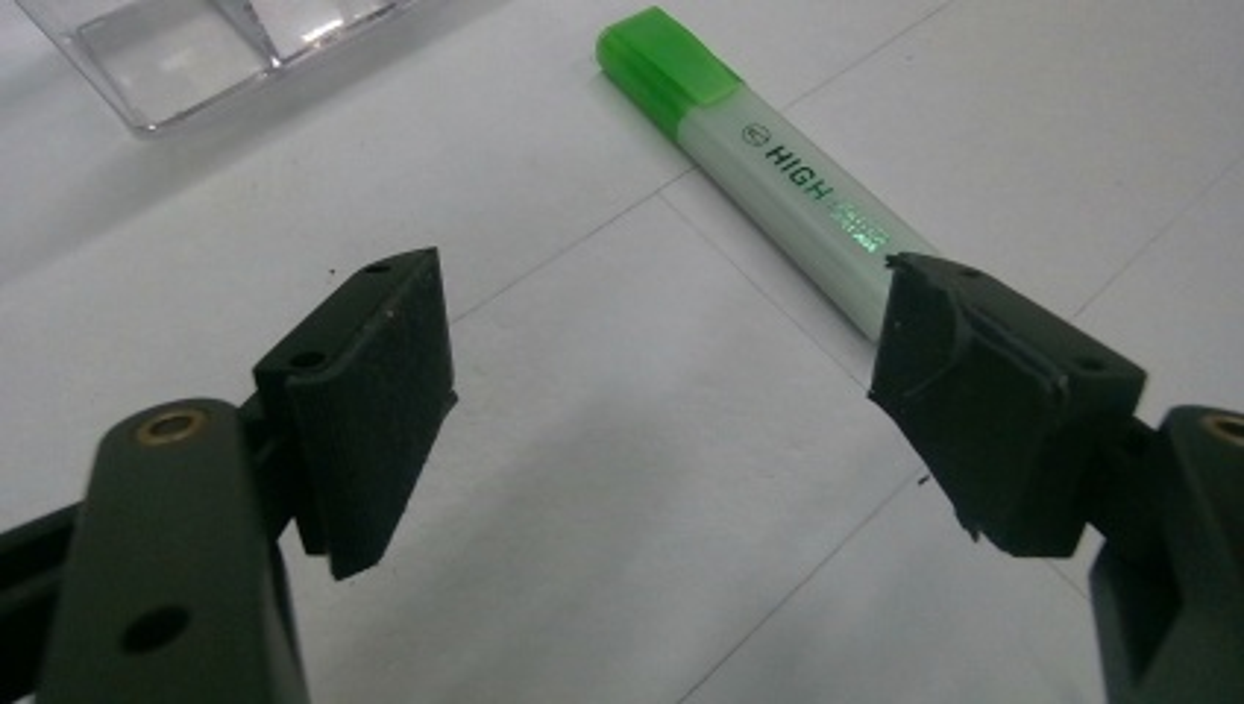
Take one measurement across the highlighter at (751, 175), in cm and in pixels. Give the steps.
Physical size ≈ 2.4 cm
Edges: (727, 199), (796, 131)
Size in the image = √((796 − 727)² + (199 − 131)²) = 97 px
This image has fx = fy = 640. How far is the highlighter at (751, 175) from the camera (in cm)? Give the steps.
Depth = focal length × physical size / size in the image = 640 × 2.4 / 97 = 15.8 cm
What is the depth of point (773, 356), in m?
0.147
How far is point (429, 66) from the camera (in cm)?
19.0
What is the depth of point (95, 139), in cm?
17.5
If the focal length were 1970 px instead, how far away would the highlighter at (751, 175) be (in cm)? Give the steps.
Depth = focal length × physical size / size in the image = 1970 × 2.4 / 97 = 48.7 cm
